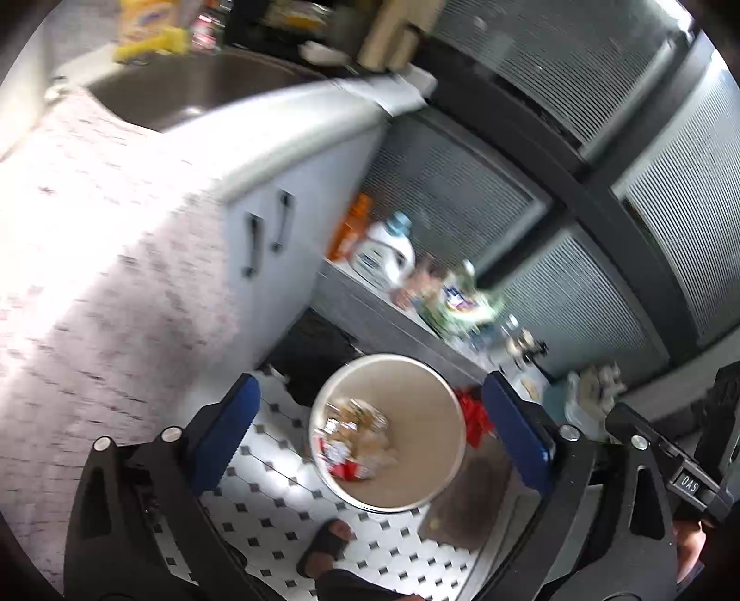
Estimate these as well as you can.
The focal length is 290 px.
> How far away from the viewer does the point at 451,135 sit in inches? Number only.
23.1
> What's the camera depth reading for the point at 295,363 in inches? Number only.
40.5
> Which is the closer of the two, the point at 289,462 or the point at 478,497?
point at 289,462
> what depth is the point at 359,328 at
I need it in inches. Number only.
42.7
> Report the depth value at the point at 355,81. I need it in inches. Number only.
15.4
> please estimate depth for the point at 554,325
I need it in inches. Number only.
31.6
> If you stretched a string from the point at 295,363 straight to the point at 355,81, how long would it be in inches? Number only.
36.5
